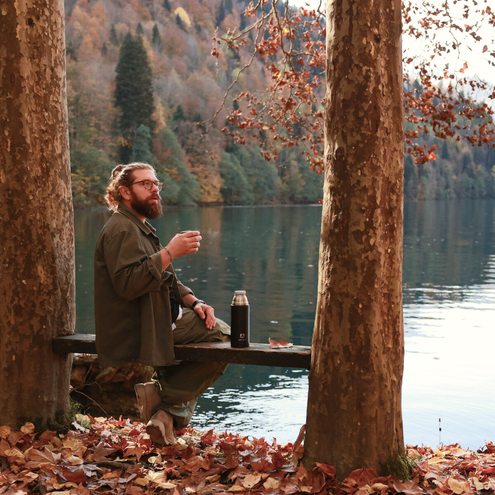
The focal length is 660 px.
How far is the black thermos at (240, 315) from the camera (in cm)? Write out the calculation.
Edge pixels: (239, 290), (239, 347)
Physical size parallel to the image plane ~ 35.4 cm
Apparent size = 347 - 290 = 57 px
Distance from the camera = focal length * physical size / apparent size = 660 * 35.4 / 57 = 409.9 cm
